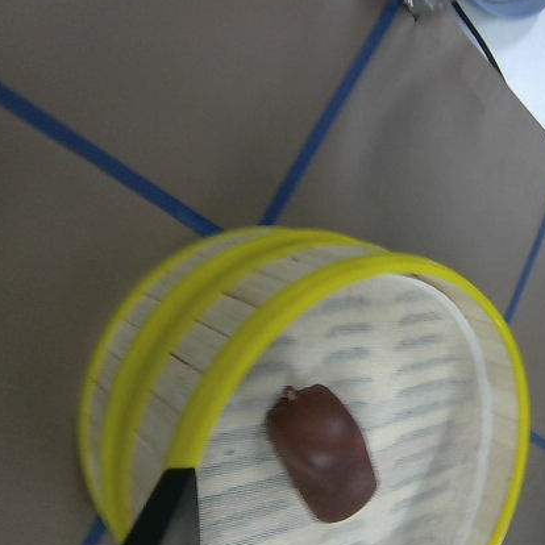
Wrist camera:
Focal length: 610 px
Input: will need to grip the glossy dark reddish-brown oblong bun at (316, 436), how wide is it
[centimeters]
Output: I'd put it at 4.0 centimeters.
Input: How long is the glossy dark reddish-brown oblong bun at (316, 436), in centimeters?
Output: It's 6.9 centimeters long.
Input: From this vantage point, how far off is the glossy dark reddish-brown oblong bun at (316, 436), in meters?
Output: The camera is 0.279 meters from the glossy dark reddish-brown oblong bun at (316, 436).
